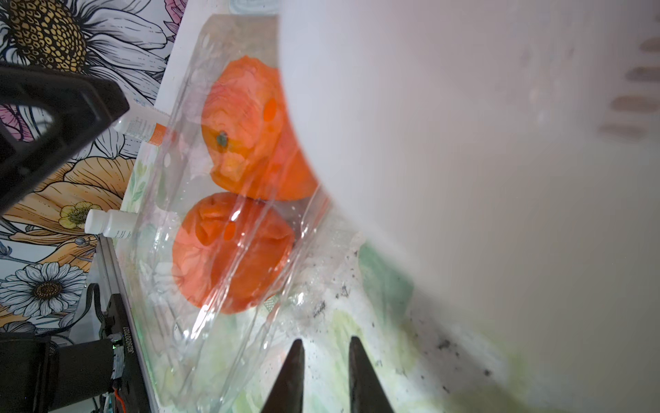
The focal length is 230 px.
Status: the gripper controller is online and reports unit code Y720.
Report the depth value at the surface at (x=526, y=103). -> Around 9.8 centimeters.
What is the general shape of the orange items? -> Rounded
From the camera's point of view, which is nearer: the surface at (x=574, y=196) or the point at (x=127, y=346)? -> The surface at (x=574, y=196).
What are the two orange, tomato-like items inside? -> A clear plastic container
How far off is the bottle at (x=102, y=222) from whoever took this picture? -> Around 29.2 centimeters.
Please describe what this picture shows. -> The picture shows two orange, tomato-like items in clear plastic packaging on a leaf-patterned surface, with a large white object in the foreground, dark gripper fingers at the lower edge, and a floral backdrop with small white bottles on the left.
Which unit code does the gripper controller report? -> The gripper controller reports unit code Y720.
